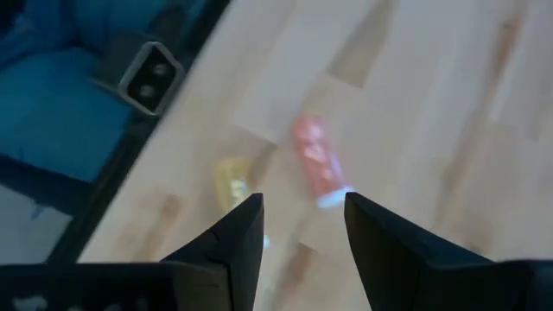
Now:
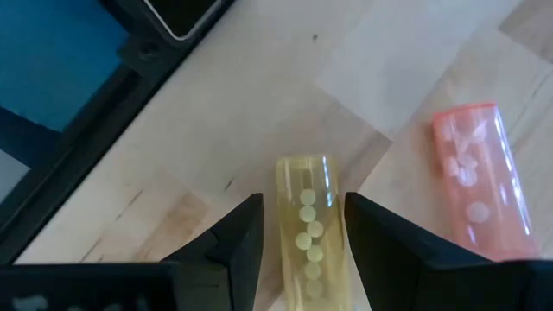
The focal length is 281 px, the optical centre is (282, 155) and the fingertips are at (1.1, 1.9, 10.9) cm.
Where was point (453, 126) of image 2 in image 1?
[303, 131]
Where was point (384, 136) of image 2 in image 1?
[273, 143]
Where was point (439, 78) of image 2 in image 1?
[299, 106]
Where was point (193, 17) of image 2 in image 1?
[157, 101]
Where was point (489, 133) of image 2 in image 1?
[322, 133]
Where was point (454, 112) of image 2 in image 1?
[302, 123]
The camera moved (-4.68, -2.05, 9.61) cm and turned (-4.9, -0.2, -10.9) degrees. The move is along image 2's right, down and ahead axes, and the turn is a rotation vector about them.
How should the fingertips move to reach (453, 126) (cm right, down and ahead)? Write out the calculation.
Same point in image 1: (303, 131)
Lens distortion: small
With the camera's turn undone = (303, 131) rotated by (4.9, 0.2, 10.9) degrees = (311, 111)
Parallax in x = 311 - 453 = -142 px
Pixels from centre = 311 - 282 = 29 px
Depth = (focal length · move right - pixels from centre · move ahead) / parallax = (281 · (-4.68) - 29 · 9.61) / (-142) = (-1315.08 - 278.69) / (-142) = -1593.77 / (-142) = 11.2 cm
Right of the camera = (x - centre x) · depth / focal length = (453 - 282) · 11.2 / 281 = 6.8 cm
Down from the camera = (y - centre y) · depth / focal length = (126 - 155) · 11.2 / 281 = -1.2 cm
Offset = (right, down, depth) - fingertips = (6.8, -1.2, 11.2) - (1.1, 1.9, 10.9) = (5.7, -3.1, 0.3) cm
Would closing now pinch that exact spot? no
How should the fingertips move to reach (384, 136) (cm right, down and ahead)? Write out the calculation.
Same point in image 1: (273, 143)
Lens distortion: small
With the camera's turn undone = (273, 143) rotated by (4.9, 0.2, 10.9) degrees = (279, 118)
Parallax in x = 279 - 384 = -105 px
Pixels from centre = 279 - 282 = -3 px
Depth = (focal length · move right - pixels from centre · move ahead) / parallax = (281 · (-4.68) - (-3) · 9.61) / (-105) = (-1315.08 - (-28.83)) / (-105) = -1286.25 / (-105) = 12.2 cm
Right of the camera = (x - centre x) · depth / focal length = (384 - 282) · 12.2 / 281 = 4.4 cm
Down from the camera = (y - centre y) · depth / focal length = (136 - 155) · 12.2 / 281 = -0.8 cm
Offset = (right, down, depth) - fingertips = (4.4, -0.8, 12.2) - (1.1, 1.9, 10.9) = (3.3, -2.7, 1.3) cm
Would closing now pinch that exact spot? no
